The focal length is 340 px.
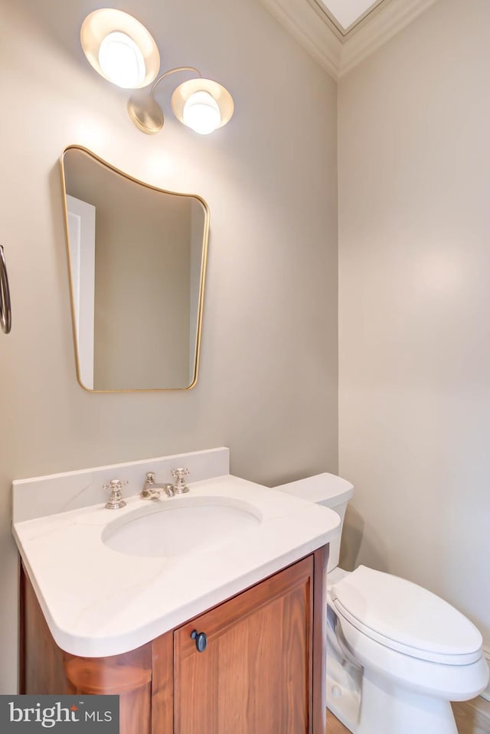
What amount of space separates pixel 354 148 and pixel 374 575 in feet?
6.48

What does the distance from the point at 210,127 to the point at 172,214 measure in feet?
1.02

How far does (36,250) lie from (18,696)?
37.6 inches

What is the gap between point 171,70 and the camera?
1.09 m

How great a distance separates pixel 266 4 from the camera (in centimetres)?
146

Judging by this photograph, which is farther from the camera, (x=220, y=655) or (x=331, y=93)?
(x=331, y=93)

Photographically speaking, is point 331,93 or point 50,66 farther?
point 331,93

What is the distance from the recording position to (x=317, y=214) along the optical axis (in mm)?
1718

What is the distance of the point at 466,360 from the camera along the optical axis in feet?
4.54

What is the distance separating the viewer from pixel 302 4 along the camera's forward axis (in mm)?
1513

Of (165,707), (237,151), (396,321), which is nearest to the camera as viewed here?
(165,707)

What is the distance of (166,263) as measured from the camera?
1.17 m

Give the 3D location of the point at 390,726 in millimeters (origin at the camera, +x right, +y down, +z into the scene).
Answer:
(445, 1103, 1055)

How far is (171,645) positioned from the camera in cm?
55

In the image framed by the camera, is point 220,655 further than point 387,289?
No

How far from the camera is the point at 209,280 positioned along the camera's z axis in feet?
4.18

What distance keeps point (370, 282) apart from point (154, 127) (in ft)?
3.79

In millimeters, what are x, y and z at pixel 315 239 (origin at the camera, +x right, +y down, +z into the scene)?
(347, -634, 1705)

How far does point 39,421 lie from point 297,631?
2.66 feet

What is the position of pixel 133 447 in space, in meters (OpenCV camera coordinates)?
(-0.35, 0.25, 1.07)

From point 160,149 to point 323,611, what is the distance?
1423mm

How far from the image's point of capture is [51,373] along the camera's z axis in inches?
36.8

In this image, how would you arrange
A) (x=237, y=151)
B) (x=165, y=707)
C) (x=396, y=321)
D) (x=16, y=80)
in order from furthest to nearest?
(x=396, y=321)
(x=237, y=151)
(x=16, y=80)
(x=165, y=707)
